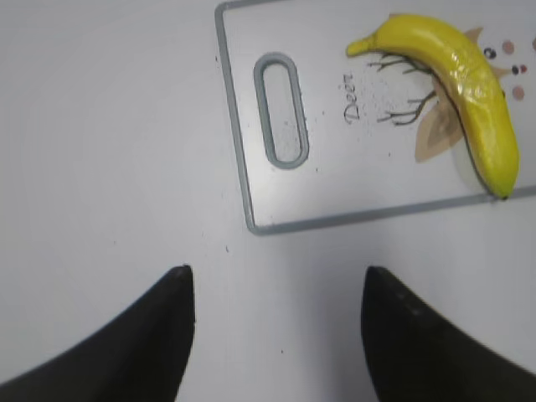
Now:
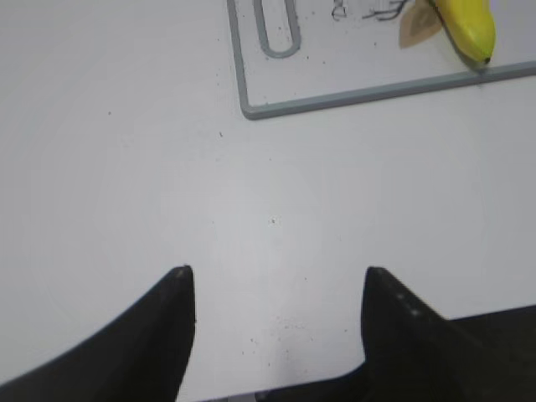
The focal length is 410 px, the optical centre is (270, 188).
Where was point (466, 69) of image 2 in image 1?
[481, 191]
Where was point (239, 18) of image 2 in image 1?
[241, 111]
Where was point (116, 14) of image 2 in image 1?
[101, 97]
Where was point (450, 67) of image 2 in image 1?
[466, 187]
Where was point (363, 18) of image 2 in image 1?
[377, 120]
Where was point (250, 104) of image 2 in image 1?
[256, 223]
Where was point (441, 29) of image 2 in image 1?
[462, 139]
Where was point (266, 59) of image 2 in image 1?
[272, 169]
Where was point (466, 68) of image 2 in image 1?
[482, 189]
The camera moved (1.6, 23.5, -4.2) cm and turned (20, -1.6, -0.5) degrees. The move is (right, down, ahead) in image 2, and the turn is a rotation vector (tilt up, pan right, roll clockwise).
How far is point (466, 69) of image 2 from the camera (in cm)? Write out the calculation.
In image 1: (481, 191)
Lens distortion: small
Corrected for the turn = (481, 191) rotated by (-20, 1.6, 0.5) degrees = (510, 344)
Parallax in y = 344 - 69 = 275 px
Pixels from centre = 344 - 188 = 156 px
Depth = (focal length * move down - pixels from centre * move ahead) / parallax = (410 * 23.5 - 156 * (-4.2)) / 275 = (9635 - (-655.2)) / 275 = 10290.2 / 275 = 37.4 cm
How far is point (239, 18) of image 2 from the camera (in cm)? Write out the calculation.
In image 1: (241, 111)
Lens distortion: small
Corrected for the turn = (241, 111) rotated by (-20, 1.6, 0.5) degrees = (253, 255)
Parallax in y = 255 - 18 = 237 px
Pixels from centre = 255 - 188 = 67 px
Depth = (focal length * move down - pixels from centre * move ahead) / parallax = (410 * 23.5 - 67 * (-4.2)) / 237 = (9635 - (-281.4)) / 237 = 9916.4 / 237 = 41.8 cm
